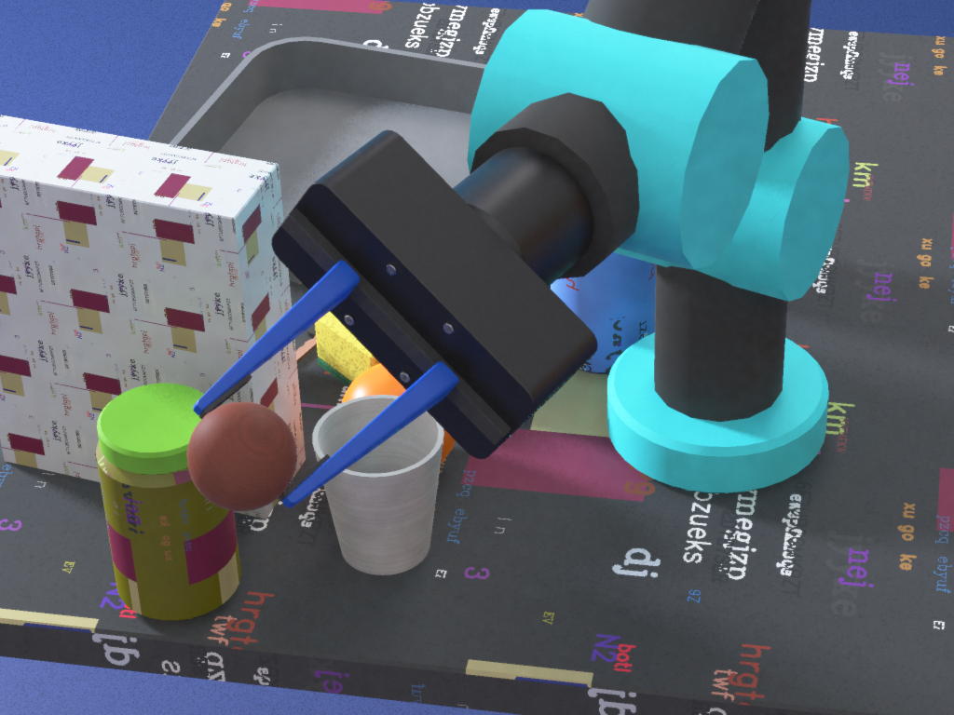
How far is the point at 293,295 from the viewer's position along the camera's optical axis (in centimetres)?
158.7

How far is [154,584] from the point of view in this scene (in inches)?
51.85

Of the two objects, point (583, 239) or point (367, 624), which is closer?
point (583, 239)

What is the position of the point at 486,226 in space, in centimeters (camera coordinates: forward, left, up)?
(103.2, -0.4, 5.6)

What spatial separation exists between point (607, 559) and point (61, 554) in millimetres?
312

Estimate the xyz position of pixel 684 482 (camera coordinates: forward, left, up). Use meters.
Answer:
(1.410, -0.120, -0.073)

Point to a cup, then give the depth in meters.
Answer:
[382,503], 1.323 meters

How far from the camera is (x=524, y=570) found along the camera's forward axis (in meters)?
1.365

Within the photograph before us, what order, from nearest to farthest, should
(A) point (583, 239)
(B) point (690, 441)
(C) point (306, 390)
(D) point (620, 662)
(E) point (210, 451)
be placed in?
(E) point (210, 451) < (A) point (583, 239) < (D) point (620, 662) < (B) point (690, 441) < (C) point (306, 390)

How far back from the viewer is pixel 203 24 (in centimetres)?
320.8

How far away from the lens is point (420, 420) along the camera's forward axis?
4.463ft

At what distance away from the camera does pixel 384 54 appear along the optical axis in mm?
1755

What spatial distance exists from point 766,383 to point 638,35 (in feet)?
1.129

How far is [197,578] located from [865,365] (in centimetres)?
45.2

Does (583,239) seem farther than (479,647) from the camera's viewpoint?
No

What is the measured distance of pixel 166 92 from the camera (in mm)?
3069

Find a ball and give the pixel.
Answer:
[241,456]

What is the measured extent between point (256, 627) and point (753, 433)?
307mm

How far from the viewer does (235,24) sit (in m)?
1.881
